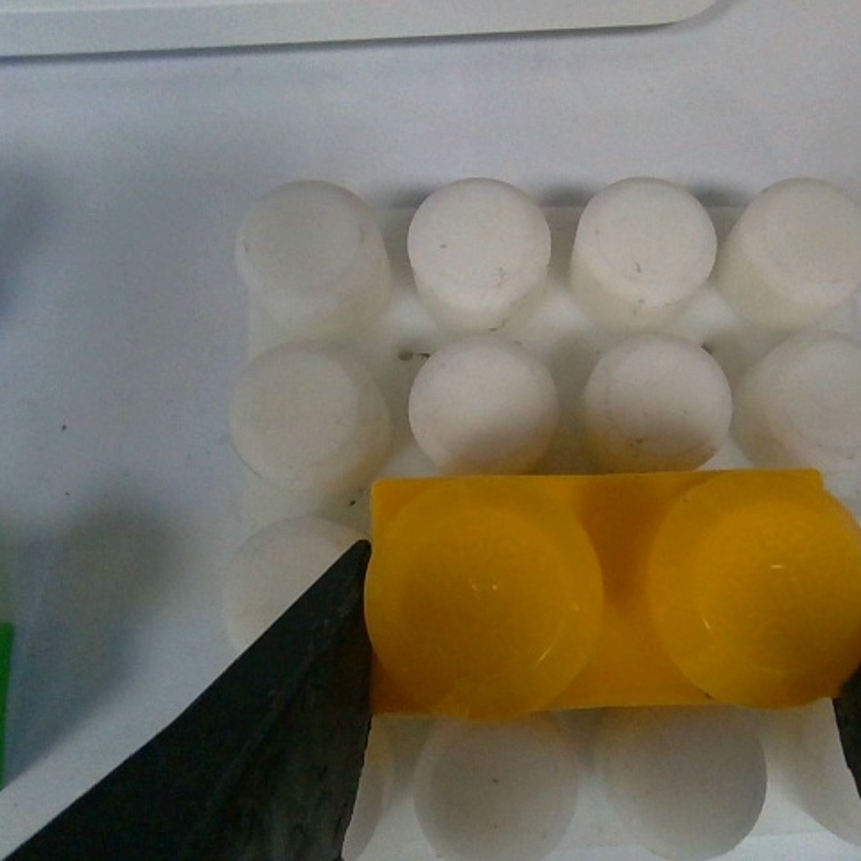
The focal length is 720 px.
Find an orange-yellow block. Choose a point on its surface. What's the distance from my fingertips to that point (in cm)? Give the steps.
Where the fingertips would meet: at (600, 571), depth ≈ 10.2 cm
Orange-yellow block: at (526, 592), depth ≈ 7.5 cm
Ahead = object depth - fingertip depth = 7.5 - 10.2 = -2.7 cm
Right of the fingertips ≈ -1.0 cm
Down from the fingertips ≈ -0.3 cm
Total distance = √(ahead² + right² + down²) = √((-2.7)² + (-1.0)² + (-0.3)²) = 2.9 cm
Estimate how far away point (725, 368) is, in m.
0.136
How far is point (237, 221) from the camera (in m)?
0.154
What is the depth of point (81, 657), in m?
0.131
